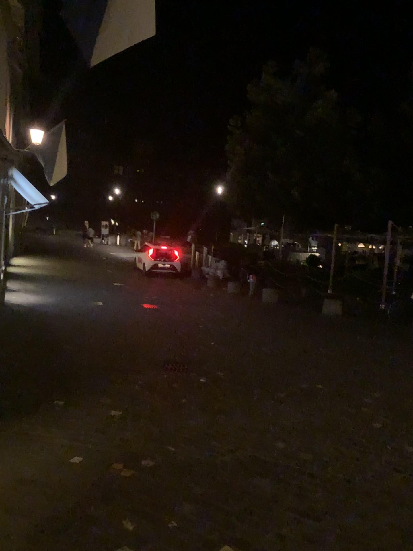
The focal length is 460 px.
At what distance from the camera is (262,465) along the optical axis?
11.3ft

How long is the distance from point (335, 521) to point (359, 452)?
43.4 inches

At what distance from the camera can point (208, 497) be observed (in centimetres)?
293

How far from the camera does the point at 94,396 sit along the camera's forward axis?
184 inches

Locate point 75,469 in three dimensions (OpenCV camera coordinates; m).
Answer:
(-0.90, 1.37, 3.16)

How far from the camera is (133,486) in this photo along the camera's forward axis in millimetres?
2986

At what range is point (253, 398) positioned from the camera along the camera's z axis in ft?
16.3

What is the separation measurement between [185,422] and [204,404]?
53 centimetres

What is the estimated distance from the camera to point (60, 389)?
473 centimetres

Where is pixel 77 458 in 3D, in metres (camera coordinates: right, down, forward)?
(-0.93, 1.37, 3.32)

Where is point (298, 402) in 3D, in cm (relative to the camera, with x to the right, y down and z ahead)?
(100, 142, 489)

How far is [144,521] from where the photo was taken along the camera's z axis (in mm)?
2617

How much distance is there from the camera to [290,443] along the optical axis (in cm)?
386

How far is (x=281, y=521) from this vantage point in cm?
274
